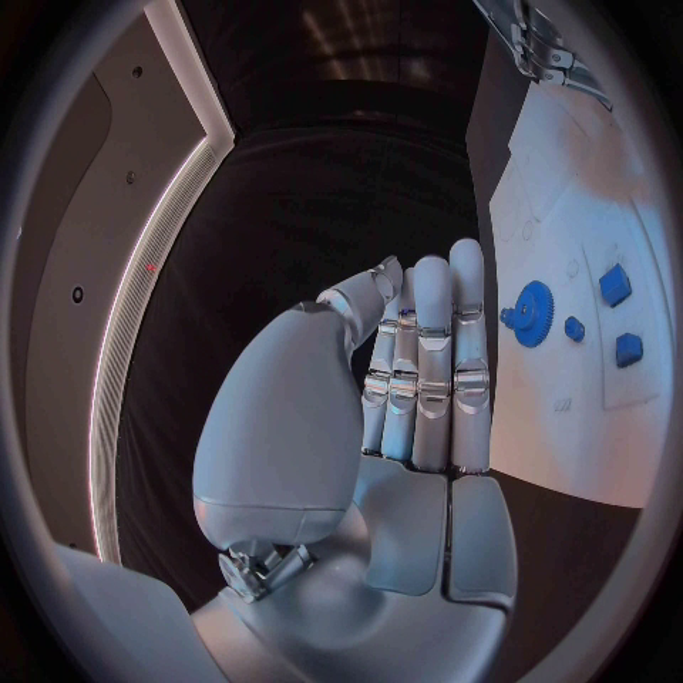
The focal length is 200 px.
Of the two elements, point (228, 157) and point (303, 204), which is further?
point (228, 157)

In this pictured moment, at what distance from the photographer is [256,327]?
2.076 feet

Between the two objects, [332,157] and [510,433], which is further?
[332,157]

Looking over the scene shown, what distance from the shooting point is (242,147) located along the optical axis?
0.944m

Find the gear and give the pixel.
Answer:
[534,305]

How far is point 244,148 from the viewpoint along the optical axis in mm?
935

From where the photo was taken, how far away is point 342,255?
0.659 metres

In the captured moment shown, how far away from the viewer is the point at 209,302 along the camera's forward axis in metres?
0.680

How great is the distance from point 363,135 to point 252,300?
0.881m

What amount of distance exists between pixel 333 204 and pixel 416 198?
0.342 m

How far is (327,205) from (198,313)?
65.8 centimetres

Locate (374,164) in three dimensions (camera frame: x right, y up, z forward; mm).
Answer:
(141, 643, 740)

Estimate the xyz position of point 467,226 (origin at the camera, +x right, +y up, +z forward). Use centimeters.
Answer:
(49.3, 35.8, 62.4)

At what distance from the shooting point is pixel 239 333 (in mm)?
636

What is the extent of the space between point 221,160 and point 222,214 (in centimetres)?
51.6

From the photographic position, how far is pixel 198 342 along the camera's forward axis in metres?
0.648

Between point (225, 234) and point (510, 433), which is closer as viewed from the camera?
point (510, 433)

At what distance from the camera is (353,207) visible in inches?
27.56
